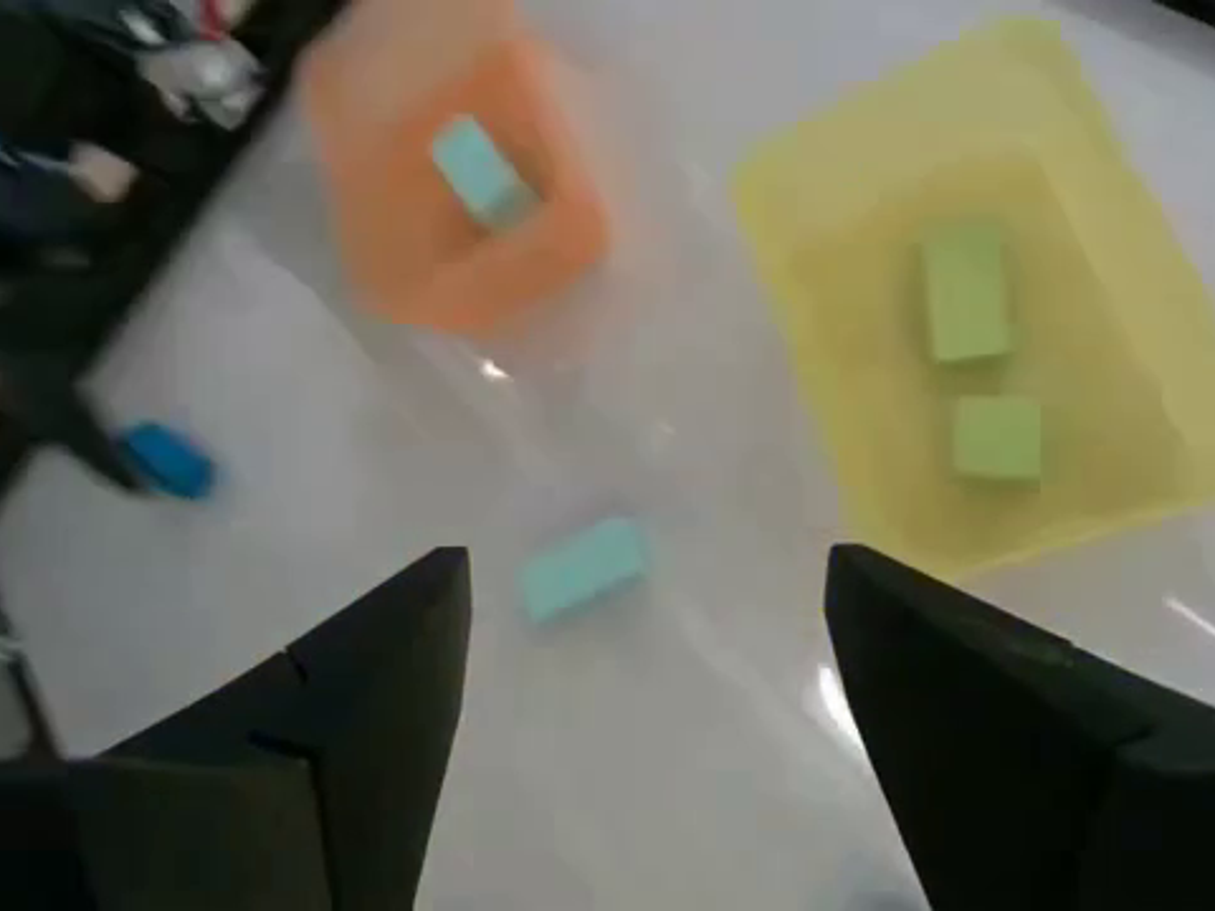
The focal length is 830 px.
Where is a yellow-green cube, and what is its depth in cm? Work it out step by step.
Location: (996, 418)
Opposite edges: (997, 398), (997, 479)
Span in pixels = 479 - 398 = 81 px
Actual span ≈ 3.0 cm
Distance from the camera = focal length × actual span / span in pixels = 830 × 3.0 / 81 = 30.7 cm
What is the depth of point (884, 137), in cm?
34.0
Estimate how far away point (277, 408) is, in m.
0.530
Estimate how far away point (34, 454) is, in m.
0.654
